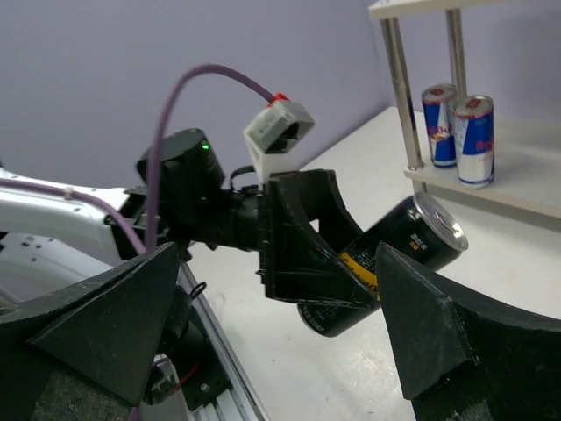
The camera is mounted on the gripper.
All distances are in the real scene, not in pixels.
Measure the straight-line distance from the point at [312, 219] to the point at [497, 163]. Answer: As the crow flies, the point at [312, 219] to the point at [497, 163] is 398 millimeters.
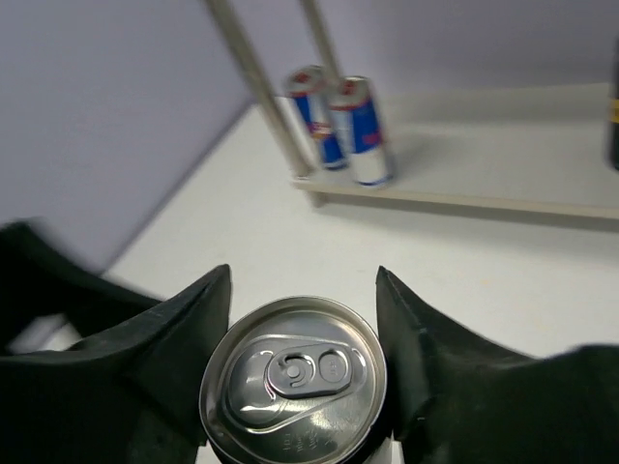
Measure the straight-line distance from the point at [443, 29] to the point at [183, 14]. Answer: As the crow flies, the point at [443, 29] to the point at [183, 14] is 474 millimeters.
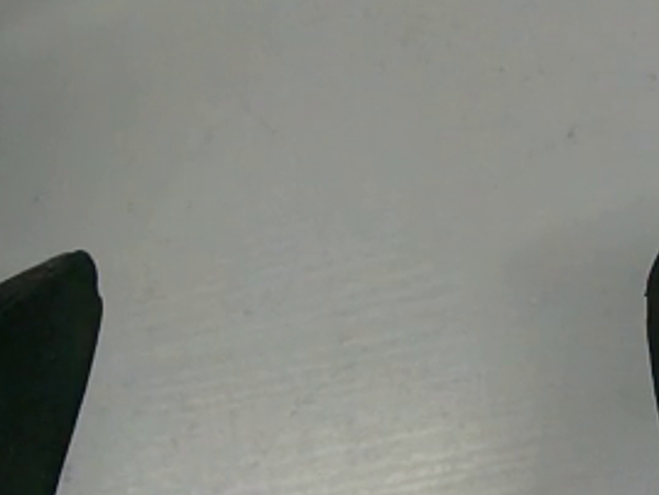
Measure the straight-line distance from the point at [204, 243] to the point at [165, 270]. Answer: As the crow flies, the point at [204, 243] to the point at [165, 270] is 16 millimeters.
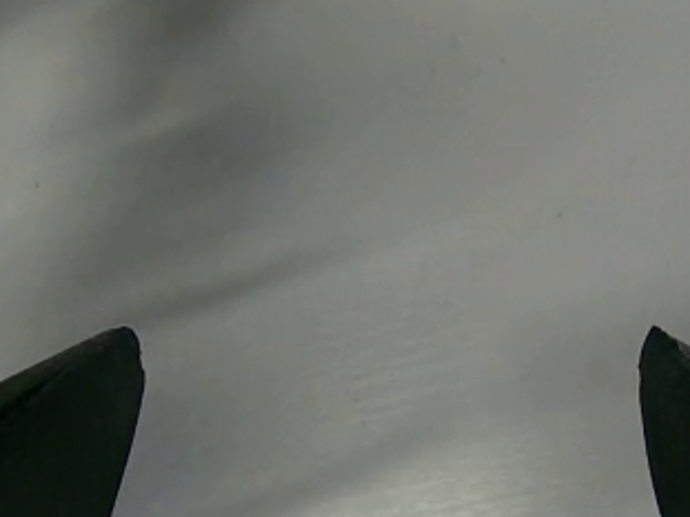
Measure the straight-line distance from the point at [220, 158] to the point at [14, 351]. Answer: As the crow flies, the point at [220, 158] to the point at [14, 351] is 117 millimeters.
